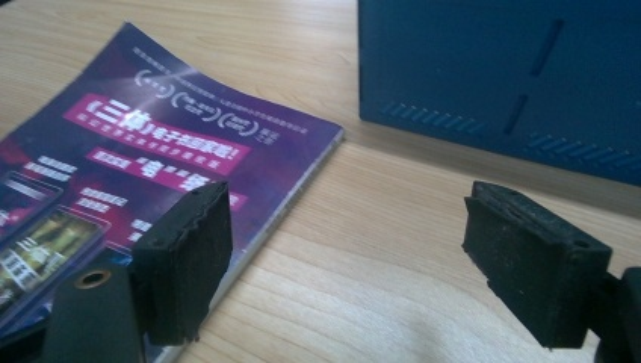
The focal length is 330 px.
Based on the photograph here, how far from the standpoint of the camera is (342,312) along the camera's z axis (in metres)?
0.141

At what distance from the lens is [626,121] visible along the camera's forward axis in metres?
0.145

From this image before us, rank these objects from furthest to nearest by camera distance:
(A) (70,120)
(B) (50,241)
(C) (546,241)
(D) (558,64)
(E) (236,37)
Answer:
(E) (236,37)
(A) (70,120)
(B) (50,241)
(D) (558,64)
(C) (546,241)

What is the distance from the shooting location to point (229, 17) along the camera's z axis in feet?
1.086

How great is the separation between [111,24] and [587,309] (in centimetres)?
44.0

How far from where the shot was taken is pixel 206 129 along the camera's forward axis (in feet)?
0.692

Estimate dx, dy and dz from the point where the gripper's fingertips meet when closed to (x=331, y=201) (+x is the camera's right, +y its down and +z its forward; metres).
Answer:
(-0.002, 0.005, 0.065)

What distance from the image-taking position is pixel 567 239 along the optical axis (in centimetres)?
6.0

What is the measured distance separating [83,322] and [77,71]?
326 mm

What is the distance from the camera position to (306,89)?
0.242 metres

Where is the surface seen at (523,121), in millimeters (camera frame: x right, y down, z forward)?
(104, -30, 167)

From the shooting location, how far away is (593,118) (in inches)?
5.93

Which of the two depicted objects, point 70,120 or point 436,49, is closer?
point 436,49

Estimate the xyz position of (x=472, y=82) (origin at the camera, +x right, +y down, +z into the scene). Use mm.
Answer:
(76, -49, 163)

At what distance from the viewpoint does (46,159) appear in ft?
0.663

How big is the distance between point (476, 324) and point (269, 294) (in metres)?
0.088

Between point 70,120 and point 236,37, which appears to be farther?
point 236,37

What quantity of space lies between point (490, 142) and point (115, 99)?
242 millimetres

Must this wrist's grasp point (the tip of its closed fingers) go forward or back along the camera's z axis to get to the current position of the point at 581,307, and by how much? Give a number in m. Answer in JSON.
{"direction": "back", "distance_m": 0.053}

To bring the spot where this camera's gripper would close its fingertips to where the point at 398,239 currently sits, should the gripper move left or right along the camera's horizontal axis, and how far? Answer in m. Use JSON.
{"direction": "right", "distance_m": 0.029}

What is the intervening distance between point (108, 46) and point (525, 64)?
263 mm

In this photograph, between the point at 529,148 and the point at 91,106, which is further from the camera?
the point at 91,106

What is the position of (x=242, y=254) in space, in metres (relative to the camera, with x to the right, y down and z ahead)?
(-0.036, 0.034, 0.153)

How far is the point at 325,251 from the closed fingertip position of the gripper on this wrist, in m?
0.055

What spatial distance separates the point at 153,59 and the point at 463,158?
0.736ft

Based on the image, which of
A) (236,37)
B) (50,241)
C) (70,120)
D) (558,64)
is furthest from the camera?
(236,37)

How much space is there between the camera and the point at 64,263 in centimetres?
15.8
